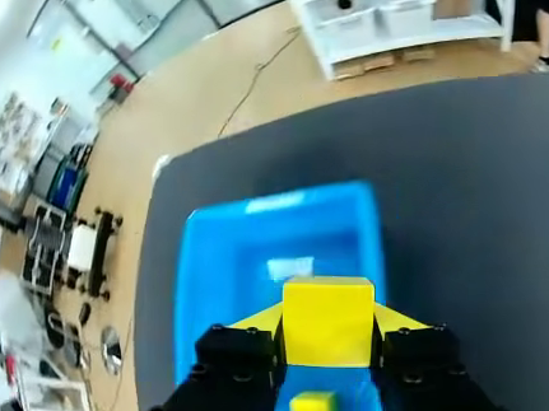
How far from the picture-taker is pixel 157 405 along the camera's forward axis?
26.1 cm

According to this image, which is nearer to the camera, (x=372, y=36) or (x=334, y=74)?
(x=372, y=36)

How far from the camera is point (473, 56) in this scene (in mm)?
1032

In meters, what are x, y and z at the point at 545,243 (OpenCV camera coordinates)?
(0.232, 0.035, 0.141)

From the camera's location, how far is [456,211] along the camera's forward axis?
19.7 centimetres

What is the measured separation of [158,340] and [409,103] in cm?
42.8

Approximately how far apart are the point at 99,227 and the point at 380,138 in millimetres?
2039

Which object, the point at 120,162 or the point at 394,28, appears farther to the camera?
the point at 120,162

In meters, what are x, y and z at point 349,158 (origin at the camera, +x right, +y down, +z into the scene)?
(0.078, -0.050, 0.271)

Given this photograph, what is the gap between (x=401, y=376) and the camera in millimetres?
64

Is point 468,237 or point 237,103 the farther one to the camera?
point 237,103

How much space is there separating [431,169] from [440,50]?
1.499 meters

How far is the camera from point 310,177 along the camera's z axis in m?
0.284

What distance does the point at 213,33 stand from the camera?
8.719ft

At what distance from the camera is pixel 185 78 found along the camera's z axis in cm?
233.3

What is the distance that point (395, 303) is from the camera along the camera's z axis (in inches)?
7.67

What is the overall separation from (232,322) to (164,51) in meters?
3.685

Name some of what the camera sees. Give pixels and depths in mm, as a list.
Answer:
- yellow cube (326, 320): 97 mm
